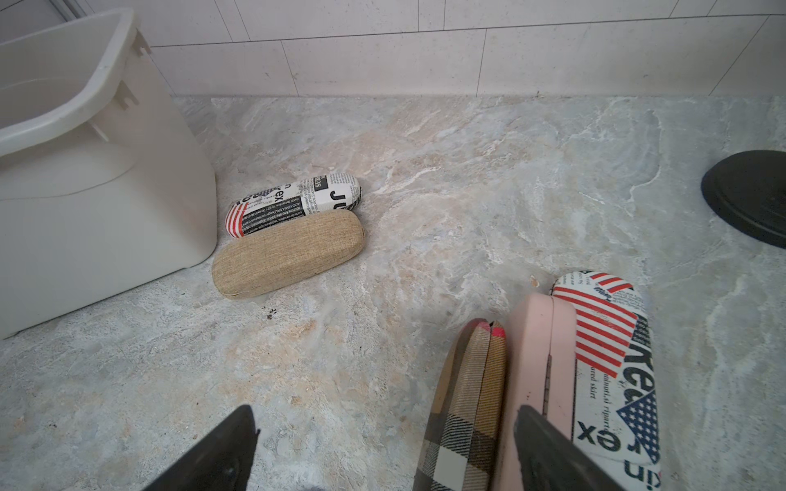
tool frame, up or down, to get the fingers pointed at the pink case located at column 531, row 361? In the tool frame, the vertical direction toward the pink case located at column 531, row 361 is down.
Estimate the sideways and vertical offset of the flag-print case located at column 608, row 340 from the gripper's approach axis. It's 16.2 cm to the right and 4.8 cm down in the gripper's frame.
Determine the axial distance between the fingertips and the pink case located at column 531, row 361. I'd say 6.1 cm.
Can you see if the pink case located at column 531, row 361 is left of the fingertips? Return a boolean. False
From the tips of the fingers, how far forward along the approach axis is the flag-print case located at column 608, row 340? 9.1 cm more.
